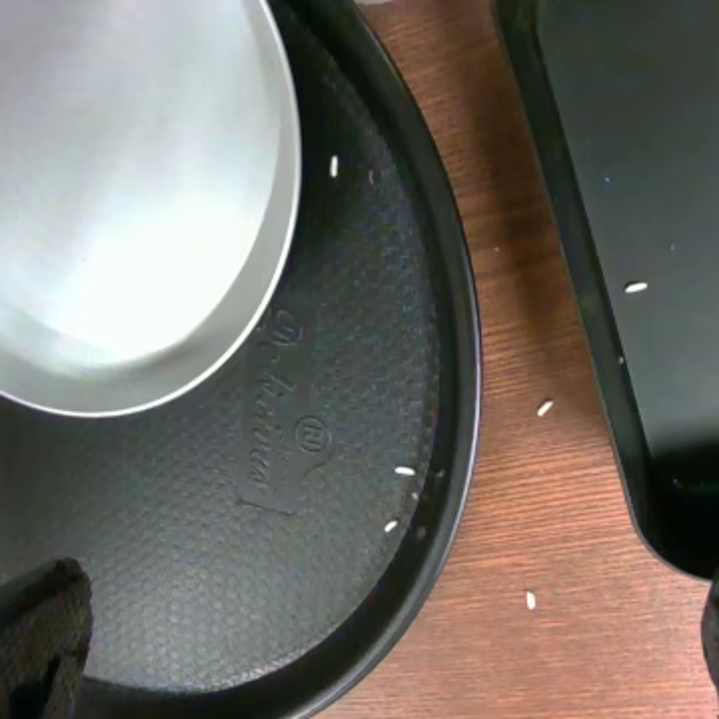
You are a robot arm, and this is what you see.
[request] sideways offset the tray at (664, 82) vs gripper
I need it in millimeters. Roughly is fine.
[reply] right: 77
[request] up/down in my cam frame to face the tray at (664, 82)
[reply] up
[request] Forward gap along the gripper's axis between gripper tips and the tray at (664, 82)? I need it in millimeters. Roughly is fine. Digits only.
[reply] 130
